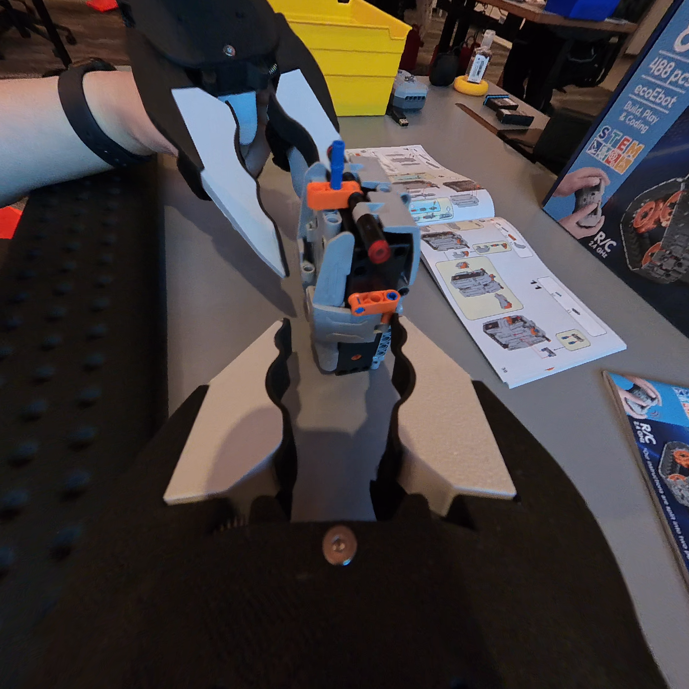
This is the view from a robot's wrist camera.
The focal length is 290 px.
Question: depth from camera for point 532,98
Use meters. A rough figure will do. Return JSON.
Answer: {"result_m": 1.93}

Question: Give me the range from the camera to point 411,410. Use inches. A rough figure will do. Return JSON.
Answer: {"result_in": 3}

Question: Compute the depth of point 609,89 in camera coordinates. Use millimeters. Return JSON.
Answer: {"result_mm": 3648}

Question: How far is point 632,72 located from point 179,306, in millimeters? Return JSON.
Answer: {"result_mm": 429}

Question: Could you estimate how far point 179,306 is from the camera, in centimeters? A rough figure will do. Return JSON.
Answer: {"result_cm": 22}

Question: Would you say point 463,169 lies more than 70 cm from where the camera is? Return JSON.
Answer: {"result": false}

